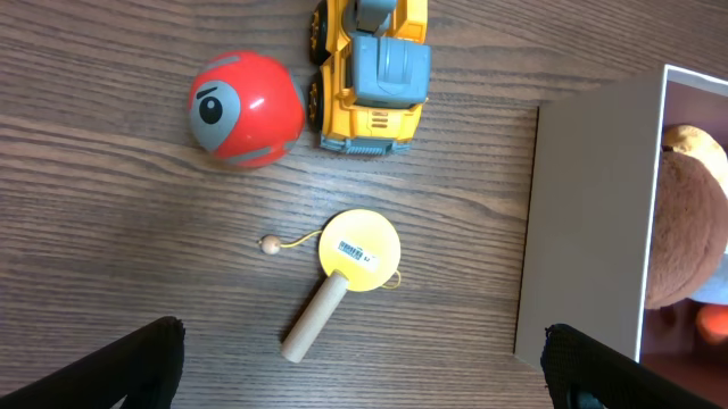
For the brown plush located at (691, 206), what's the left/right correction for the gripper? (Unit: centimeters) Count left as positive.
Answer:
-18.3
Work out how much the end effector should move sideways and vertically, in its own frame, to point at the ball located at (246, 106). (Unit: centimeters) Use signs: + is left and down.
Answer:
(5.4, -3.9)
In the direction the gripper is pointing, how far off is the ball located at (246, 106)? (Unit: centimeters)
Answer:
10.0
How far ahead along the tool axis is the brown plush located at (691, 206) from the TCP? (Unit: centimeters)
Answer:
11.5
